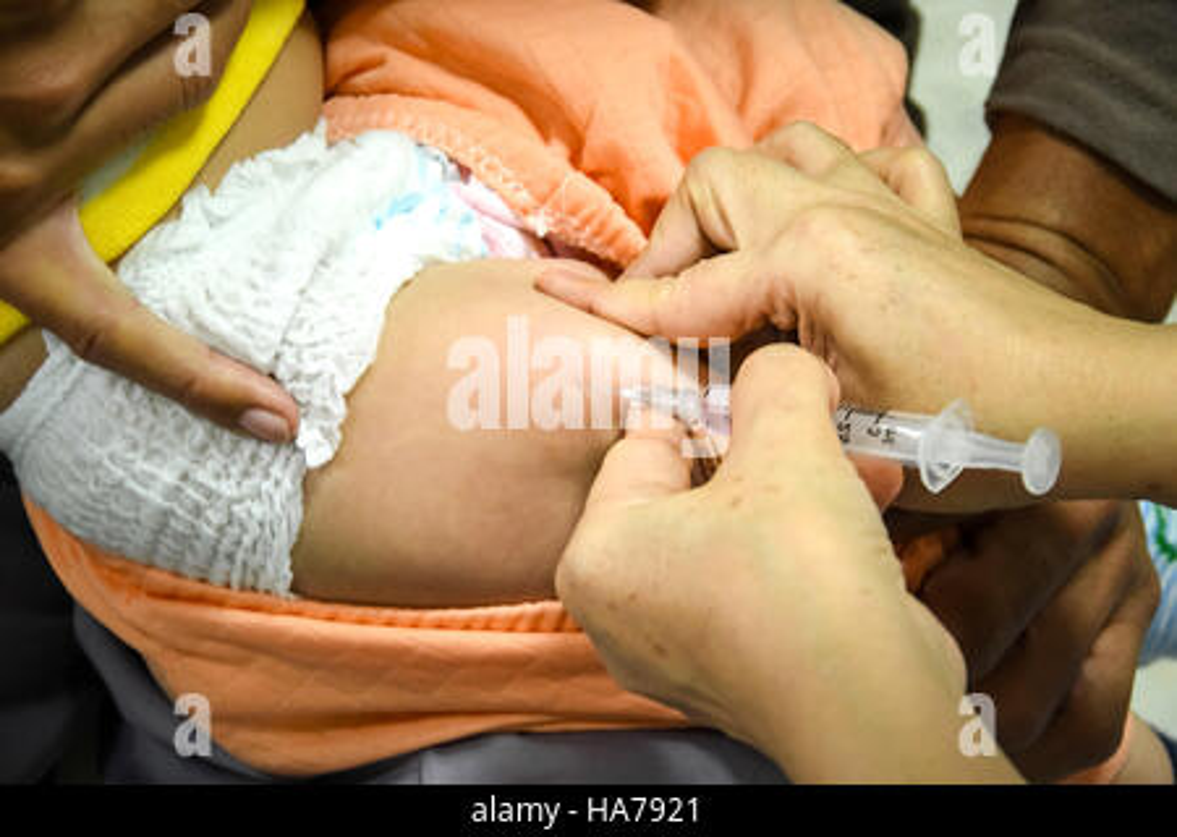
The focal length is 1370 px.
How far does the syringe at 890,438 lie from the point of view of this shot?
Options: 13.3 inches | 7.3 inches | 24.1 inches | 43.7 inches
13.3 inches
